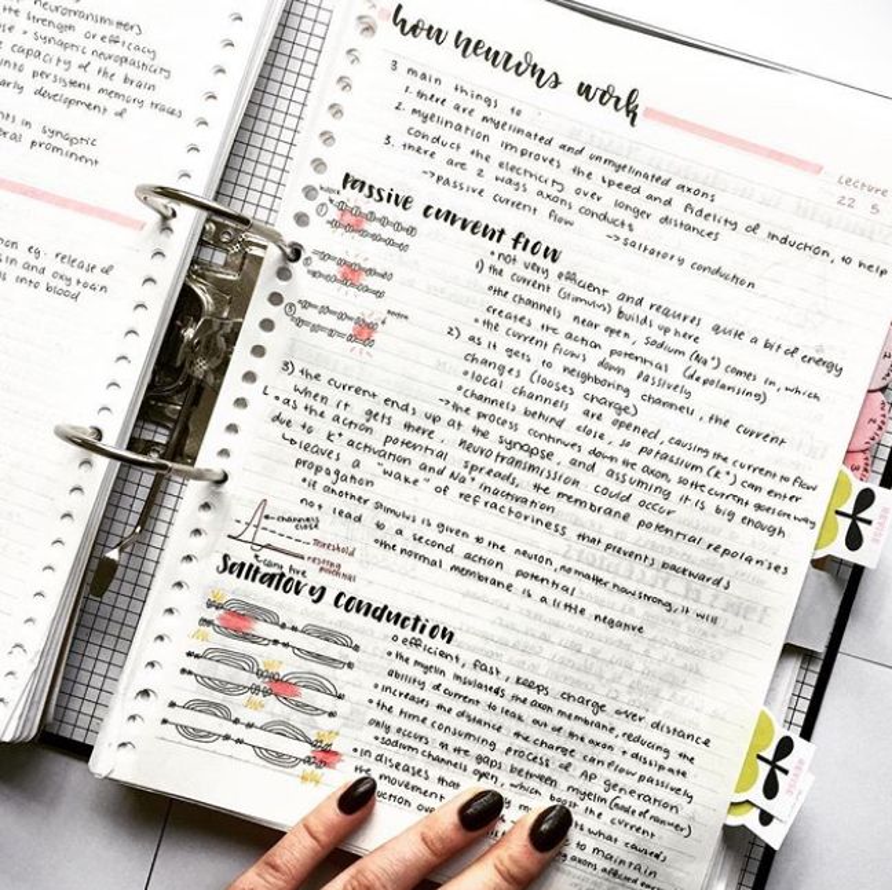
the three-ring binder mechanism depth from viewpoint: 53.2 cm.
the binder metal ring at column 131, row 457 length estimate: 5.8 cm.
the sticky note tab at column 774, row 769 distance to camera: 52.3 cm.
the three-ring binder mechanism longest visible dimension: 13.7 cm.
